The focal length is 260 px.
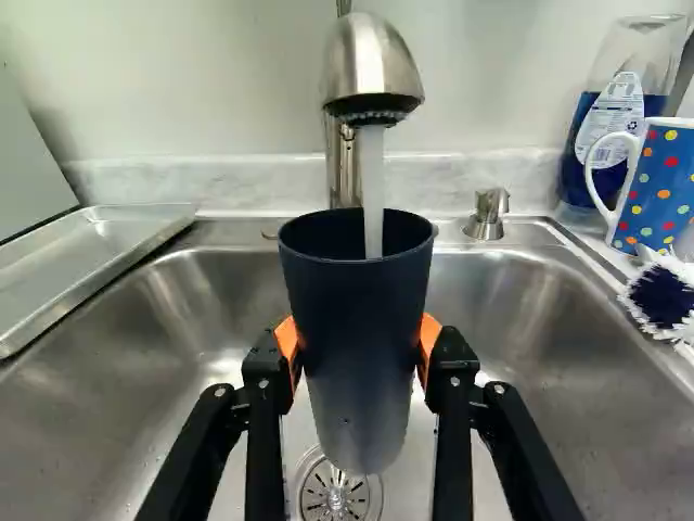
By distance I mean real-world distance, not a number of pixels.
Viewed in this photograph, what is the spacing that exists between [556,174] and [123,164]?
28.28 inches

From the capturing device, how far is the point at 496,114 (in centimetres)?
38.1

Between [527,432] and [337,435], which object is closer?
[527,432]

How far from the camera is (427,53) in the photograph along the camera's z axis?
34.8 centimetres

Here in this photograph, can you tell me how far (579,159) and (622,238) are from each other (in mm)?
119

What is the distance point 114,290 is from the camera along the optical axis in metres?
0.296

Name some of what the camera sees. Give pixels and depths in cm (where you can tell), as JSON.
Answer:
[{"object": "metal tray", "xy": [92, 261]}, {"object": "sink", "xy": [141, 358], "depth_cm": 32.4}, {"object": "faucet", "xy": [369, 65], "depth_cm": 11.6}, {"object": "dark cup", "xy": [363, 315]}]

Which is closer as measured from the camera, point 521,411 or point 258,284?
point 521,411

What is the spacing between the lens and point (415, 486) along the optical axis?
0.304 m

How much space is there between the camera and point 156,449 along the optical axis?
12.81 inches

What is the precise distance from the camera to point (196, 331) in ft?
1.303

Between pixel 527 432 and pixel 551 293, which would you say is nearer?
pixel 527 432

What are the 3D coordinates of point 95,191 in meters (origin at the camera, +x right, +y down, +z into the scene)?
(-0.480, -0.149, 0.467)

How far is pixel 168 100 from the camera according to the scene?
0.401 m

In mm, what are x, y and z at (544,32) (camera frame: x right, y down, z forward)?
(244, -312, 323)

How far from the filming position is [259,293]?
0.395 m

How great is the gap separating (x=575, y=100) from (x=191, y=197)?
24.67 inches

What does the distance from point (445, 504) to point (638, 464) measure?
244 millimetres
